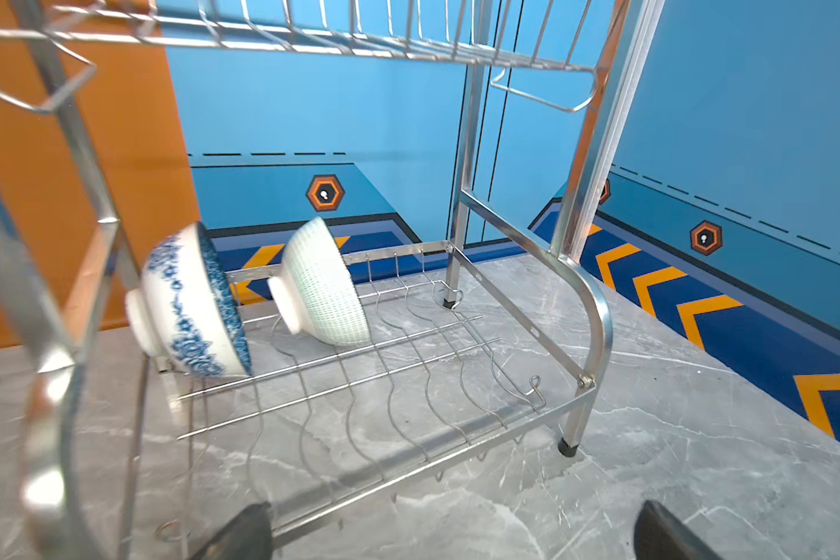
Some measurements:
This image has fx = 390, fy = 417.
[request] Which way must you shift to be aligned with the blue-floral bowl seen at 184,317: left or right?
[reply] left
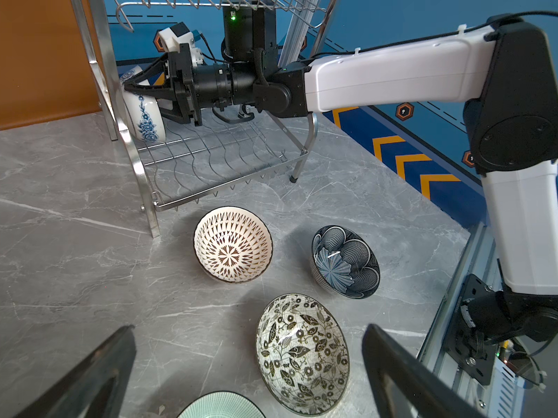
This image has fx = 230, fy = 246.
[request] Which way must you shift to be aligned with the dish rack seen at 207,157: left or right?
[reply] left
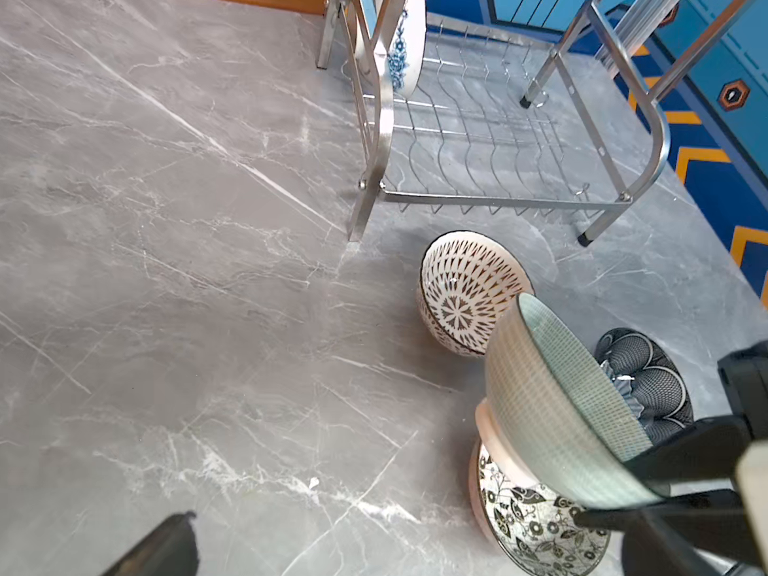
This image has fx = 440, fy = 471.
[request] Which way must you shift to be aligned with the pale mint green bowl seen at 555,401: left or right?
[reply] right
